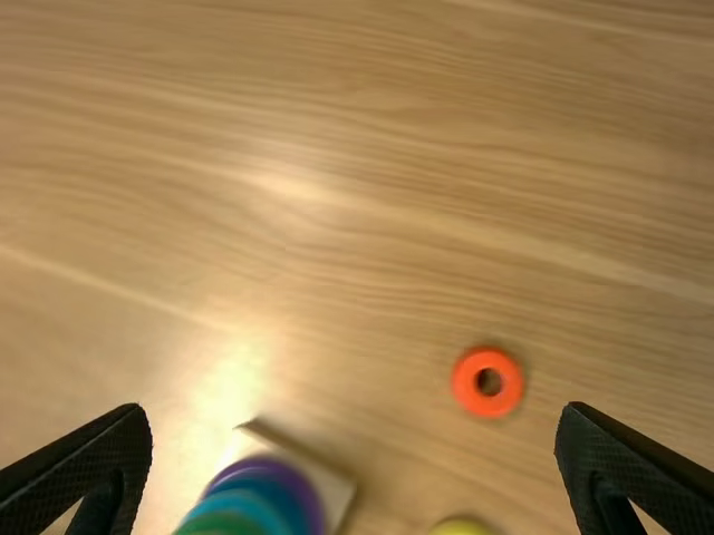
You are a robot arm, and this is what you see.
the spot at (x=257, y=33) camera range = 13.4 in
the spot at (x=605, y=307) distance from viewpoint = 10.8 in
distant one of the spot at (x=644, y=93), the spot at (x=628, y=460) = the spot at (x=644, y=93)
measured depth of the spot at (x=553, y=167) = 11.5 in
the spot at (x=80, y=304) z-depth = 12.7 in
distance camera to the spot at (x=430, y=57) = 12.4 in
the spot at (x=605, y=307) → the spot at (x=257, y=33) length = 12.7 in
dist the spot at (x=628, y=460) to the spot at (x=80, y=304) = 13.9 in
